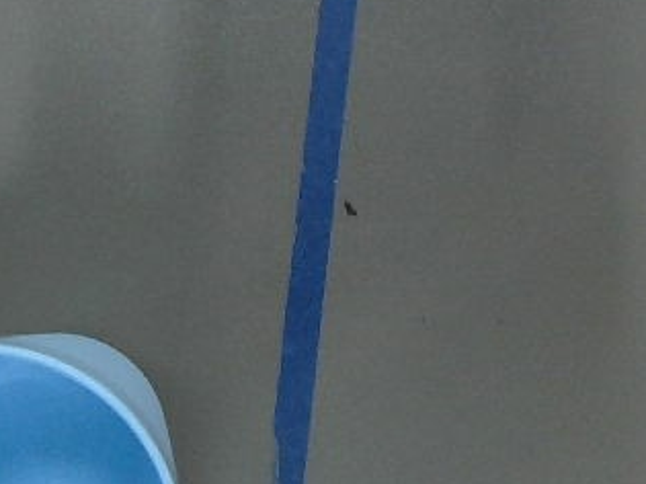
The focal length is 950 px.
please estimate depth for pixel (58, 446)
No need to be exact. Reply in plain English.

About 25 cm from the camera.

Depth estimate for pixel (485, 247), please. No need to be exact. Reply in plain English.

26 cm from the camera.

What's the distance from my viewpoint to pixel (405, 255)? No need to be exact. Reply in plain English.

Somewhere near 26 cm.

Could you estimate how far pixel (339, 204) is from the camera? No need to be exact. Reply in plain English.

That's 26 cm.

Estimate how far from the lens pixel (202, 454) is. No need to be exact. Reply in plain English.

Its depth is about 26 cm.

